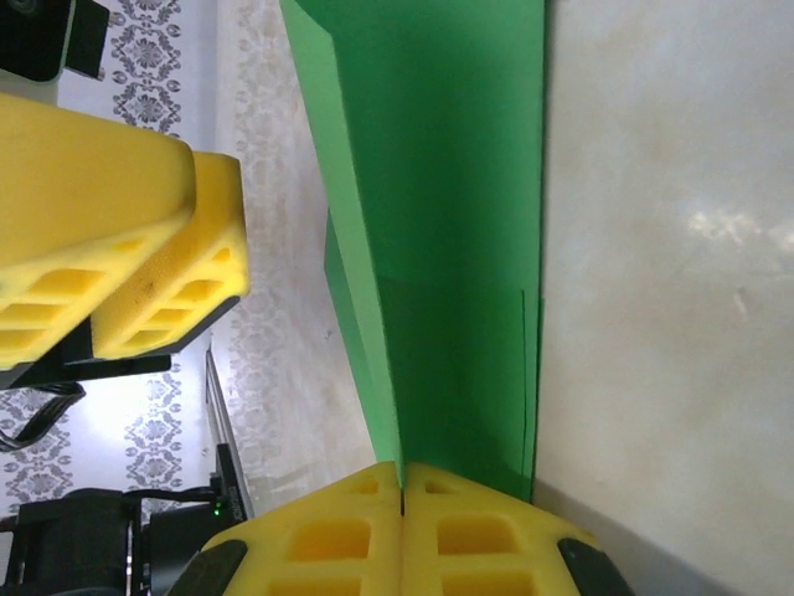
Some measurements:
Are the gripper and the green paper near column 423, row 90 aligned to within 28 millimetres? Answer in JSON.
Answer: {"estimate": false}
